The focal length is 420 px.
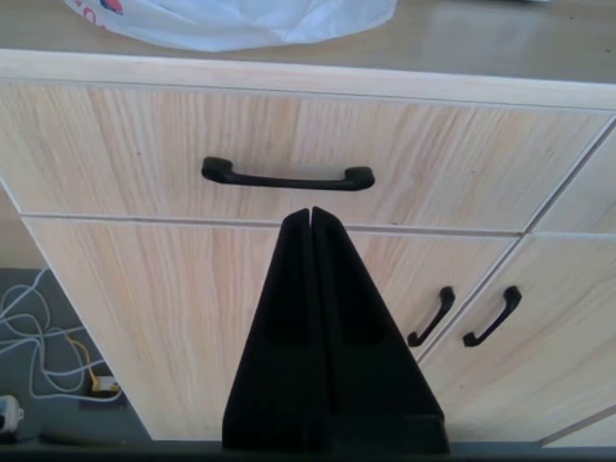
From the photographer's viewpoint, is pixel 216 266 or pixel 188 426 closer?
pixel 216 266

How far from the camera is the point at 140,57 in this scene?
9.18 inches

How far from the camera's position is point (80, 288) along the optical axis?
38.6 cm

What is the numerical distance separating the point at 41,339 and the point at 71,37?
105.1 cm

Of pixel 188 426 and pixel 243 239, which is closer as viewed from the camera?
pixel 243 239

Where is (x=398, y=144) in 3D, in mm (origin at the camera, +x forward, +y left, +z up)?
(271, -57, 53)

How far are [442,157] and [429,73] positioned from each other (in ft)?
0.213

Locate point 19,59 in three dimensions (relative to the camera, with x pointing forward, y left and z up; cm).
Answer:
(22.9, 15.8, 9.4)

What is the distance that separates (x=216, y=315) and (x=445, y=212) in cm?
24.7

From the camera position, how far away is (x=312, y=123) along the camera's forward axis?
0.838 ft

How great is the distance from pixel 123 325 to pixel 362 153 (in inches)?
12.73

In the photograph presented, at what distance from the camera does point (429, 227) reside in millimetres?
339

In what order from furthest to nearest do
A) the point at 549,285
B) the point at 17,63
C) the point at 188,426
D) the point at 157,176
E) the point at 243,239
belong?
the point at 188,426, the point at 549,285, the point at 243,239, the point at 157,176, the point at 17,63

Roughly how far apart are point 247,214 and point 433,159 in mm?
134

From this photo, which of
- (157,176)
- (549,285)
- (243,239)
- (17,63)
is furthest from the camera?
(549,285)

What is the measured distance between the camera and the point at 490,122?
0.860 ft

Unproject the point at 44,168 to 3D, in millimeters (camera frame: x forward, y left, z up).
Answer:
(270, 170, 40)

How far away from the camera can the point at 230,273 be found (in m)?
0.377

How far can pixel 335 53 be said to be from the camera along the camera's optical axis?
0.238m

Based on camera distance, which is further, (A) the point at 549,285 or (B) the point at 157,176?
(A) the point at 549,285

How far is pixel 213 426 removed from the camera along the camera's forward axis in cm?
79.0

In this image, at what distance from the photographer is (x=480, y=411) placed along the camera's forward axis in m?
0.740

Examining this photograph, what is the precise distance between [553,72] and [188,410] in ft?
2.225
